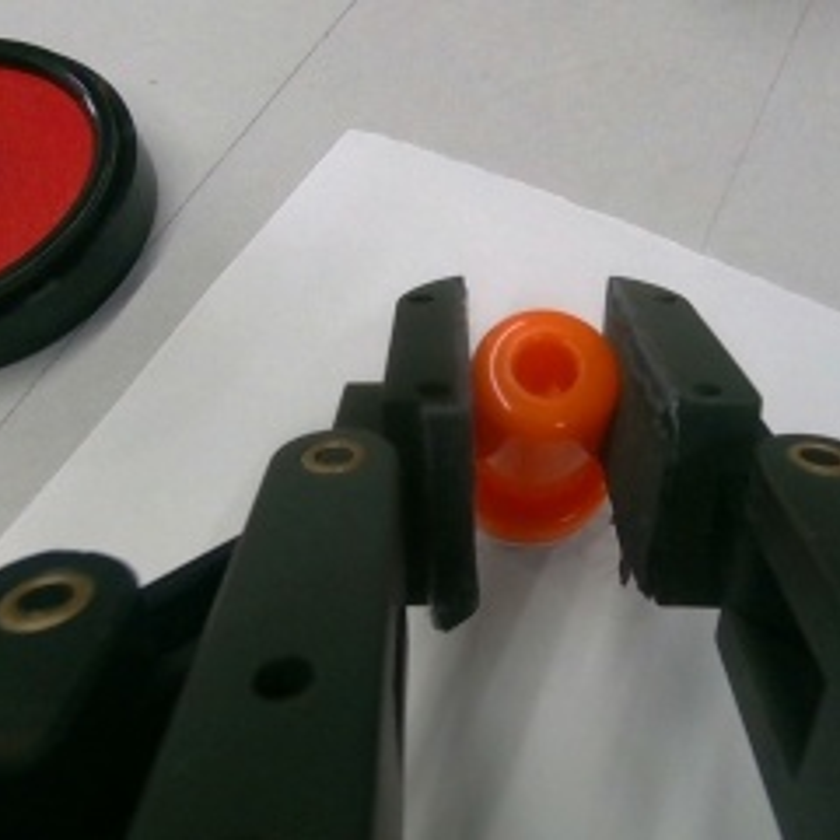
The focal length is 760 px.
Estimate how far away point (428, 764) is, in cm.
10.2
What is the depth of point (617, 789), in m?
0.10
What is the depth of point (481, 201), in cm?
14.4
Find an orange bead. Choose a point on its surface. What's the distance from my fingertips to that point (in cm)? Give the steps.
Where the fingertips would meet: at (516, 387), depth ≈ 10.8 cm
Orange bead: at (540, 362), depth ≈ 10.1 cm
Forward = object depth − fingertip depth = 10.1 − 10.8 = -0.7 cm
Right of the fingertips ≈ 0.3 cm
Down from the fingertips ≈ -0.3 cm
Total distance = √(forward² + right² + down²) = √((-0.7)² + 0.3² + (-0.3)²) = 0.8 cm
